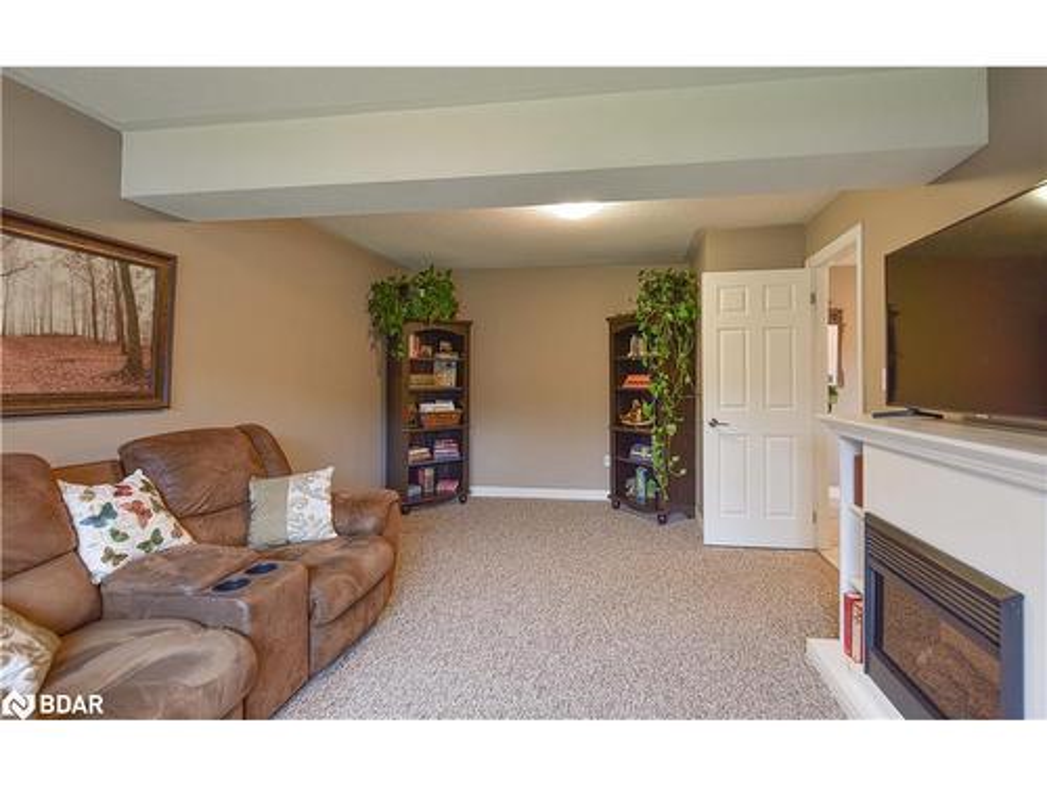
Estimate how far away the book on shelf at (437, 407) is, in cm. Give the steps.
Edge pixels: (418, 407), (455, 405)
Real size ≈ 36.7 cm
Size in the image = √((455 − 418)² + (407 − 405)²) = 37 px
Focal length ≈ 480 px
Depth = focal length × real size / size in the image = 480 × 36.7 / 37 = 476.1 cm
